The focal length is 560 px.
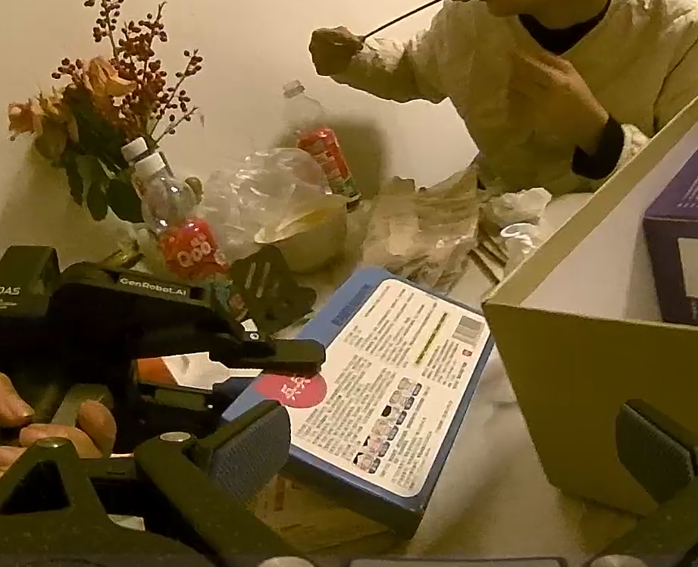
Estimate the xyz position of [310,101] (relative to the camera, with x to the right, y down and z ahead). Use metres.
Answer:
(-0.060, -0.251, 0.763)

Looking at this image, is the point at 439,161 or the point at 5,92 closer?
the point at 5,92

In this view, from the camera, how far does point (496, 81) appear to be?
68.9cm

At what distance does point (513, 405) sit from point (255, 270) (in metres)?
0.314

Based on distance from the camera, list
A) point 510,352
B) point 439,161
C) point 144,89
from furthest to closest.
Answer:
point 439,161 > point 144,89 > point 510,352

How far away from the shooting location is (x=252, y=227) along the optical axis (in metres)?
0.674

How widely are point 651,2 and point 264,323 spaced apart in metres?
0.564

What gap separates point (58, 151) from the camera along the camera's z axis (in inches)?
24.62

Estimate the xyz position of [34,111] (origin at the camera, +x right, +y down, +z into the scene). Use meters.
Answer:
(-0.377, -0.191, 0.567)

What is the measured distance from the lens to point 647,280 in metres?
0.301

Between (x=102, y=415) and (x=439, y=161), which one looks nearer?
(x=102, y=415)

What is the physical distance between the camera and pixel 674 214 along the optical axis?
0.277 metres

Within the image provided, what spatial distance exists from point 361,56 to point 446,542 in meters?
0.696

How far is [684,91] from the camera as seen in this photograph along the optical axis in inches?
20.88

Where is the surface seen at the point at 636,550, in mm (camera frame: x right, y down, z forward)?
(33, 33, 56)

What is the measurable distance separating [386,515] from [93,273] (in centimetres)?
18.0

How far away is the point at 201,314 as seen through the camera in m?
0.269

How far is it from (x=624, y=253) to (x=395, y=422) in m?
0.154

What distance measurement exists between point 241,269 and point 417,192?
217mm

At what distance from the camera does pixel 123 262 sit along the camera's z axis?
0.705 metres

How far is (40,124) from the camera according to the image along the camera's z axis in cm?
58.6

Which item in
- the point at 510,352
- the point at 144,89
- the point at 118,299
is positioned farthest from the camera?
the point at 144,89

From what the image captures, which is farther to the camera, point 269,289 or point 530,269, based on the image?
point 269,289
